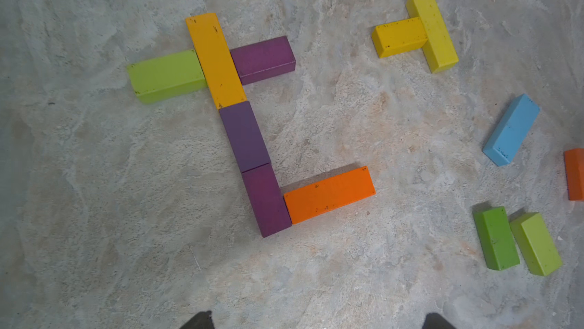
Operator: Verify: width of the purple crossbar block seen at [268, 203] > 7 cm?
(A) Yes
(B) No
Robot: (B)
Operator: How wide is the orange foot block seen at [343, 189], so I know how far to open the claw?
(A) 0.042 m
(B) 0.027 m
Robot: (B)
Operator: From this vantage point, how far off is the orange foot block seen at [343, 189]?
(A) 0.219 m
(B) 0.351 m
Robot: (A)
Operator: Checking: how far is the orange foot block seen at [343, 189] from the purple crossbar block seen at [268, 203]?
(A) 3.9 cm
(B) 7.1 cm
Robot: (B)
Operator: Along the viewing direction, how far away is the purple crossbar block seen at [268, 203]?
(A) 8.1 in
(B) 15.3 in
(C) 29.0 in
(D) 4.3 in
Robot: (A)
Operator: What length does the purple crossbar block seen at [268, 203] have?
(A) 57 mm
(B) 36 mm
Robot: (A)
